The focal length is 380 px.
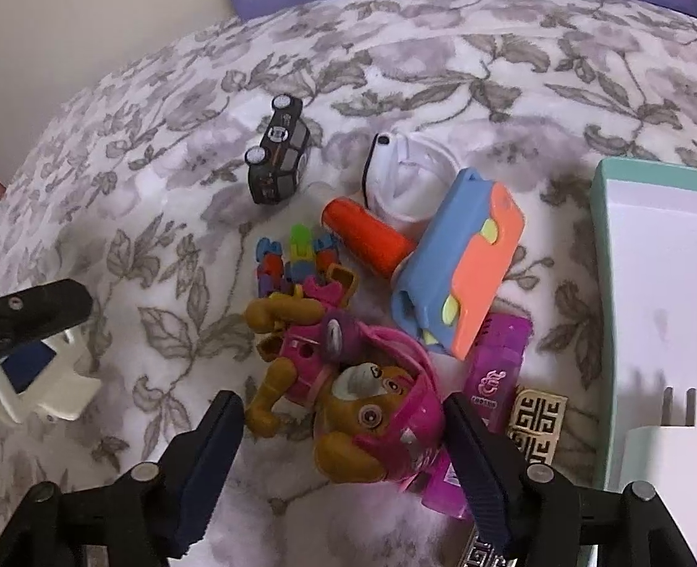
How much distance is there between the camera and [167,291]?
0.214m

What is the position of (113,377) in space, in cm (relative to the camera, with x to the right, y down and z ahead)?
(-14.7, 5.8, 20.0)

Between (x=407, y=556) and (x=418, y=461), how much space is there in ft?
0.194

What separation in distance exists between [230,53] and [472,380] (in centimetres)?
38.8

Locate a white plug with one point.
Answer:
[675, 470]

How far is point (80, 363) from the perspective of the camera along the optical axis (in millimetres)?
216

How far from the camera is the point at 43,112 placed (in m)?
0.609

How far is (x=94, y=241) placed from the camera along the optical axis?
26.5 centimetres

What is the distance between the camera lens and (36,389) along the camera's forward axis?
0.104 m

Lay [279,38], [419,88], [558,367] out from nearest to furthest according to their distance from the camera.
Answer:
[558,367]
[419,88]
[279,38]

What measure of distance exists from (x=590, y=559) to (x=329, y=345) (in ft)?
0.385

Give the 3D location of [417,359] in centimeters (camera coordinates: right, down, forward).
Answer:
(2.6, 2.9, 14.1)

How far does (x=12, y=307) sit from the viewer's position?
0.280ft

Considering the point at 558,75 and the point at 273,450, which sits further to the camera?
the point at 558,75

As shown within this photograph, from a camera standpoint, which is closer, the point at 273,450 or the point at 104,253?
the point at 273,450

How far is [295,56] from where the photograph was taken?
290mm

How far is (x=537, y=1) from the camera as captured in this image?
0.240 meters

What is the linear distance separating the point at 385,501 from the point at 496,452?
0.072m
